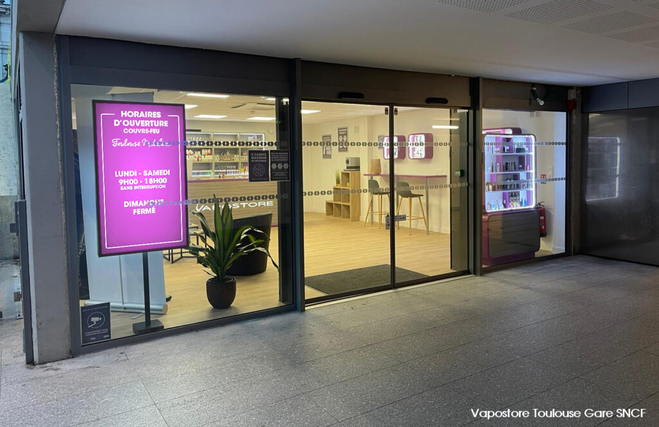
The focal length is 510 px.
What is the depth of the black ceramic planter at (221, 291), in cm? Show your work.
Edges: (225, 277), (225, 309)
Actual size ≈ 27.1 cm
Apparent size = 309 - 277 = 32 px
Depth = focal length × actual size / apparent size = 510 × 27.1 / 32 = 431.9 cm
